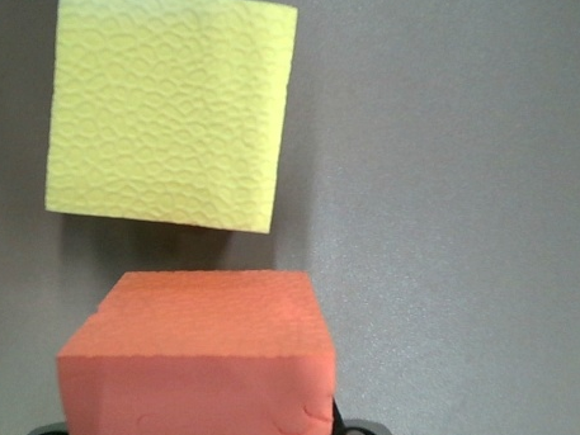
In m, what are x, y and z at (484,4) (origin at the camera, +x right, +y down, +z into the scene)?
(0.074, -0.081, 0.192)

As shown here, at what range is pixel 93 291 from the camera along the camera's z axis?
0.193 m

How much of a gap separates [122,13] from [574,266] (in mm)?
194

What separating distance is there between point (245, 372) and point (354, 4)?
5.73 inches

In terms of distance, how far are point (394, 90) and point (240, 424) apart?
13.7 centimetres

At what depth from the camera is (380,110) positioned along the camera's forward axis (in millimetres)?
194

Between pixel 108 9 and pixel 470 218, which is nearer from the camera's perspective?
pixel 108 9

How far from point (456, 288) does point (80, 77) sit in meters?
0.162

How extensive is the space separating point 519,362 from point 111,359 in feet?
0.576

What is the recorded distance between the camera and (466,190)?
20.1cm

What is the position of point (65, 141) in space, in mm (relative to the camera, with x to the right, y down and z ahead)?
(-56, -19, 118)

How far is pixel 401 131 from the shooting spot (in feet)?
0.643

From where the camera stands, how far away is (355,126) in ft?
0.639

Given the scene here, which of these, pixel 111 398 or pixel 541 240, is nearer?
pixel 111 398

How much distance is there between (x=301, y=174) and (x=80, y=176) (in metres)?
0.095

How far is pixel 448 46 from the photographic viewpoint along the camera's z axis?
193 millimetres

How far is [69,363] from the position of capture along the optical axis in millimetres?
102

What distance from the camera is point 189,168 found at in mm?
124

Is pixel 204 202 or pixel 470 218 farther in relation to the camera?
pixel 470 218

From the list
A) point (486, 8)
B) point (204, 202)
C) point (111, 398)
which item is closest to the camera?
point (111, 398)

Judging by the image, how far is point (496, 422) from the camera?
215 millimetres

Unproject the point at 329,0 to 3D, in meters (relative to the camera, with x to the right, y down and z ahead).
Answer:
(0.015, -0.083, 0.188)

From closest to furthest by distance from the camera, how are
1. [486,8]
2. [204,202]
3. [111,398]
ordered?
1. [111,398]
2. [204,202]
3. [486,8]
